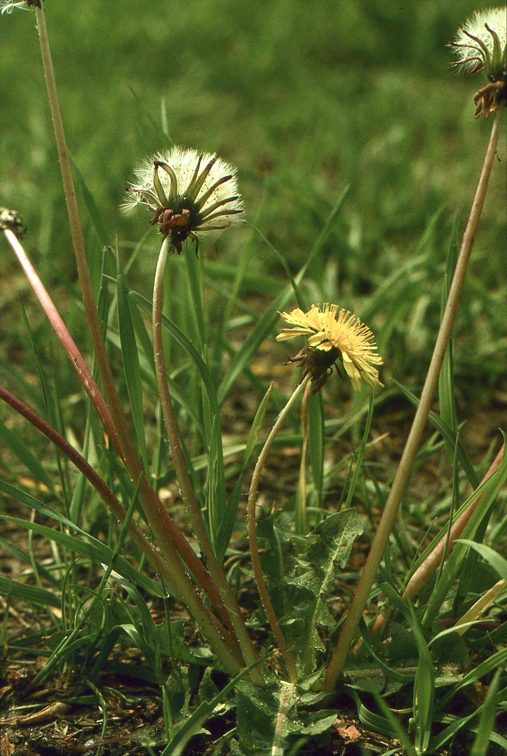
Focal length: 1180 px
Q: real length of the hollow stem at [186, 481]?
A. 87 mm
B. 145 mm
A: B
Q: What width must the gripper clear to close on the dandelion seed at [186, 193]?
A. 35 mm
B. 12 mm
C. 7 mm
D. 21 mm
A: A
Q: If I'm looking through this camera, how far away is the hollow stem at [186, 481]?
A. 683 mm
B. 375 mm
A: B
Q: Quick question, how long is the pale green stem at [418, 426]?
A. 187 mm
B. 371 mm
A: A
